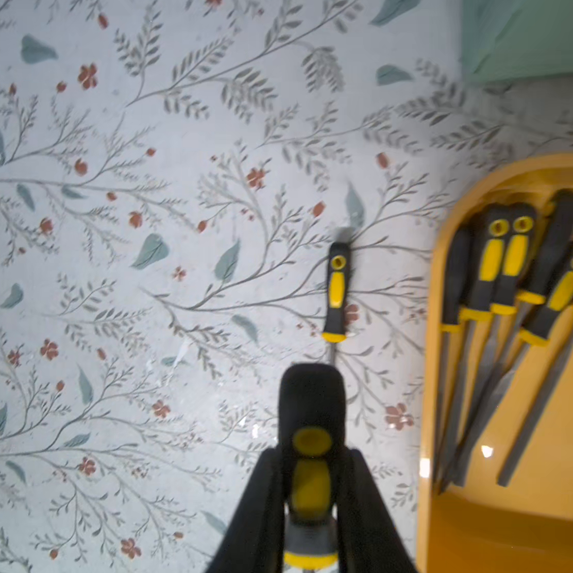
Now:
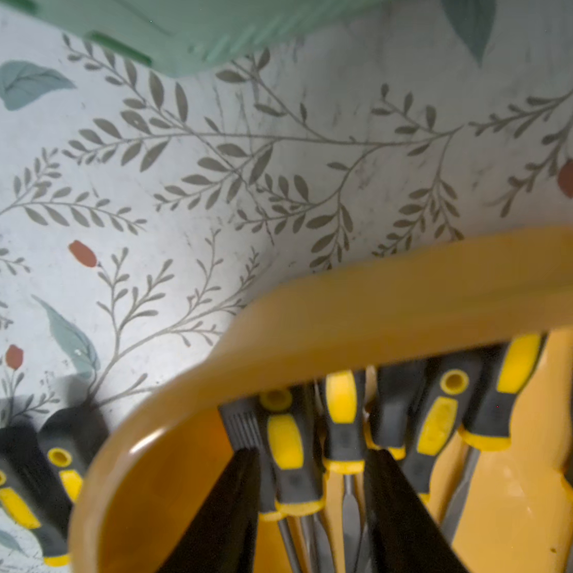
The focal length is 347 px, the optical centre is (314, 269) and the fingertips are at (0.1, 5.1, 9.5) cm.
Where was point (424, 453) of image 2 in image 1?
[552, 309]
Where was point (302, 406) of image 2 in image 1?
[506, 240]
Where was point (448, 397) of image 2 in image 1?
out of view
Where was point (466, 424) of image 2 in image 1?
out of view
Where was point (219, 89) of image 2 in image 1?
[483, 95]
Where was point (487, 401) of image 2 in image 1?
out of view
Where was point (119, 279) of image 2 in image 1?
[395, 178]
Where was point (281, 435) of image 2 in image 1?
[491, 254]
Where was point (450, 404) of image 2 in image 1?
out of view
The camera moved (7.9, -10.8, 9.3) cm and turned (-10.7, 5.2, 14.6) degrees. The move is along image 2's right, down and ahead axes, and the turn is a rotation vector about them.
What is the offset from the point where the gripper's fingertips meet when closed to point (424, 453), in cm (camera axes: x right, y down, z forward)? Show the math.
Same point in image 1: (552, 309)
Lens distortion: small
Without the rotation = (552, 309) rotated by (10.7, -5.2, -14.6) degrees = (505, 189)
Disparity in y = 189 - 453 = -264 px
Pixels from centre = 189 - 269 = -80 px
Depth = (focal length * move down - pixels from centre * move ahead) / disparity = (347 * (-10.8) - (-80) * 9.3) / (-264) = (-3747.6 - (-744)) / (-264) = -3003.6 / (-264) = 11.4 cm
Right of the camera ~ 3.6 cm
Down from the camera ~ 5.7 cm
Offset = (right, down, depth) - fingertips = (3.6, 5.7, 11.4) - (0.1, 5.1, 9.5) = (3.5, 0.6, 1.9) cm
Between the fingers? maybe
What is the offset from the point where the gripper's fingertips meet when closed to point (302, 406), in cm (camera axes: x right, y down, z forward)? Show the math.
Same point in image 1: (506, 240)
Lens distortion: small
Without the rotation = (506, 240) rotated by (10.7, -5.2, -14.6) degrees = (453, 132)
Disparity in y = 132 - 406 = -274 px
Pixels from centre = 132 - 269 = -137 px
Depth = (focal length * move down - pixels from centre * move ahead) / disparity = (347 * (-10.8) - (-137) * 9.3) / (-274) = (-3747.6 - (-1274.1)) / (-274) = -2473.5 / (-274) = 9.0 cm
Right of the camera ~ -0.3 cm
Down from the camera ~ 3.3 cm
Offset = (right, down, depth) - fingertips = (-0.3, 3.3, 9.0) - (0.1, 5.1, 9.5) = (-0.4, -1.8, -0.5) cm
Between the fingers? maybe
